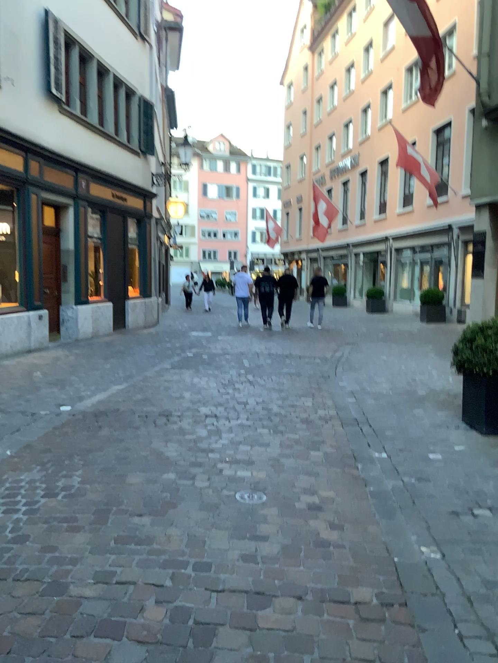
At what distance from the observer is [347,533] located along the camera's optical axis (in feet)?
9.41

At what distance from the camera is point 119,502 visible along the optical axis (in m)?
3.16

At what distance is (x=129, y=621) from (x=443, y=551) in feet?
5.20

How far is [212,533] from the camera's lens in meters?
2.80

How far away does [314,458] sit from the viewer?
4.09m

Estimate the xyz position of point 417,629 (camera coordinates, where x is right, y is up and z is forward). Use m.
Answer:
(0.65, -1.16, 2.11)

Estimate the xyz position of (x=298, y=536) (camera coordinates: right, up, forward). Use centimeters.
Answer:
(26, -108, 281)

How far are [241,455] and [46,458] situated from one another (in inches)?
55.7

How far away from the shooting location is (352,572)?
8.15 feet

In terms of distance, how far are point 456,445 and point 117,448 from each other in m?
2.70

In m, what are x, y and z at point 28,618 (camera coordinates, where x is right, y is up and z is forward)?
(-0.82, -1.11, 2.07)

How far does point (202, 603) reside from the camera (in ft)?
7.15

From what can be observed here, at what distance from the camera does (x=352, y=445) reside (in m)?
4.45

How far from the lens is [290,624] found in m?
2.06

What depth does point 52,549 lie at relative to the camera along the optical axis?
2611 millimetres
